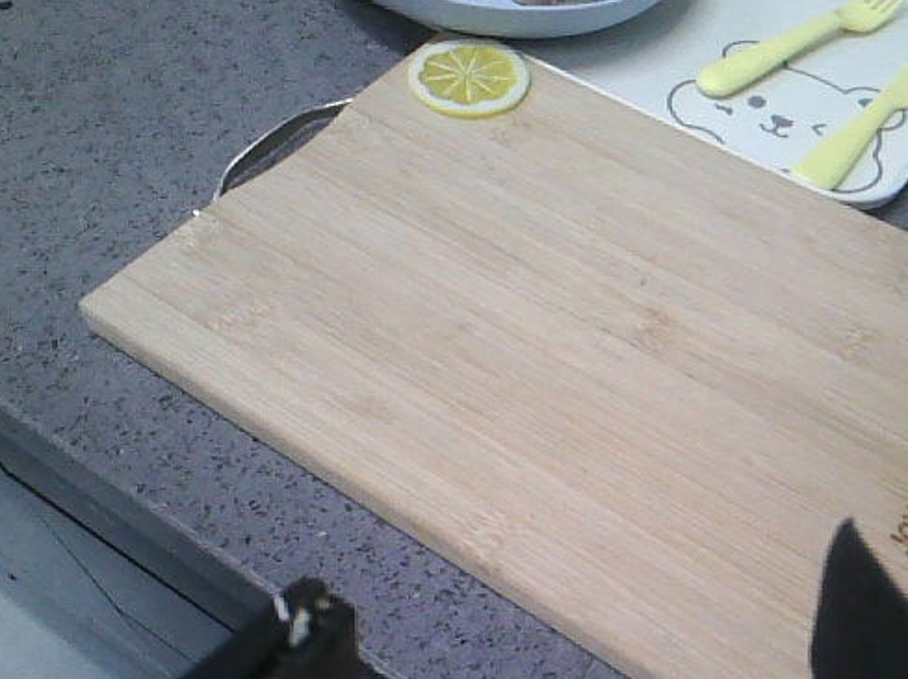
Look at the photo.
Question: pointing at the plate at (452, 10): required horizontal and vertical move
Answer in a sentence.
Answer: The offset is 5.9 cm to the left and 8.7 cm up.

